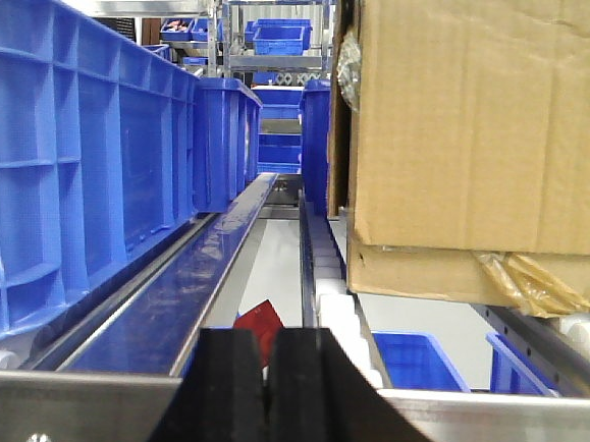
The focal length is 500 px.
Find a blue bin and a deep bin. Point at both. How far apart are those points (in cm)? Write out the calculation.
Blue bin: at (315, 104), depth: about 64.6 cm
Deep bin: at (226, 106), depth: about 64.8 cm
Gap in the image plane: about 11.4 cm
Depth gap = 64.8 - 64.6 = 0.2 cm
Straight-line distance = sqrt(gap in the image plane^2 + depth gap^2) = sqrt(11.4^2 + 0.2^2) = 11.4 cm
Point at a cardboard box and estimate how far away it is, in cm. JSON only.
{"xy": [466, 140], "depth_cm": 29.3}
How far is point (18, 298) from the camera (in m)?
0.246
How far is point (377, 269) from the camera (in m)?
0.325
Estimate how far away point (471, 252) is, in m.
0.312
